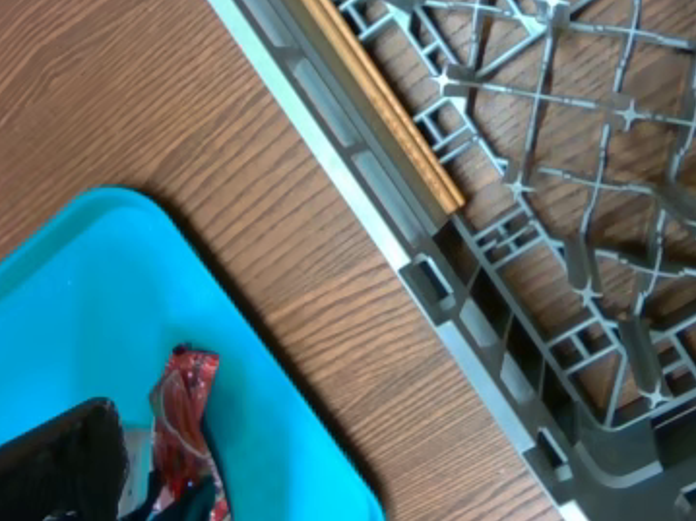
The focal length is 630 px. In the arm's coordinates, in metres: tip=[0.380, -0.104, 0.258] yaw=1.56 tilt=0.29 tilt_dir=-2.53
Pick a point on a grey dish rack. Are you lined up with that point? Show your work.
Grey dish rack: pixel (619, 452)
Where the gripper would land: (507, 179)
Gap right in the picture: about 0.063 m
Gap up in the picture: about -0.134 m
Picture right, in the arm's axes = (cos(yaw), sin(yaw)) = (cos(1.56), sin(1.56)) = (0.011, 1.000)
Picture up, in the arm's axes = (-sin(yaw), cos(yaw)) = (-1.000, 0.011)
Move = gap right * picture right + gap up * picture up = 0.063 * (0.011, 1.000) + (-0.134) * (-1.000, 0.011) = (0.135, 0.062) m
Goal = tip + move = (0.380, -0.104) + (0.135, 0.062) = (0.515, -0.042) m
Distance to move = sqrt(0.135^2 + 0.062^2) = 0.149 m
Lined up (within 0.02 m)? 0.149 >= 0.02, so no
